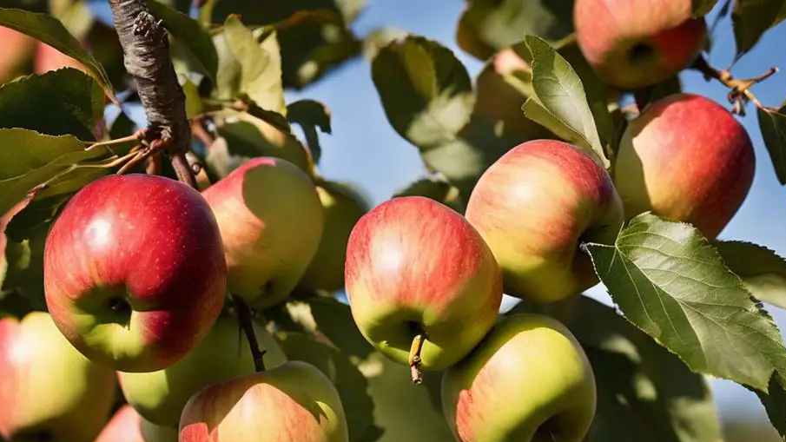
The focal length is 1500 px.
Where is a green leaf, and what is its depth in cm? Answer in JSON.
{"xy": [641, 411], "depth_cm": 72.3}
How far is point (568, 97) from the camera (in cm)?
59.1
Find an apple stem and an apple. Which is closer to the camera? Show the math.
Apple stem: pixel (735, 84), depth ≈ 67.6 cm
Apple: pixel (135, 272), depth ≈ 56.4 cm
Comparison: 56.4 < 67.6
Answer: apple
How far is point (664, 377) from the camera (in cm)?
73.1
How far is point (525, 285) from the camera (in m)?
0.591
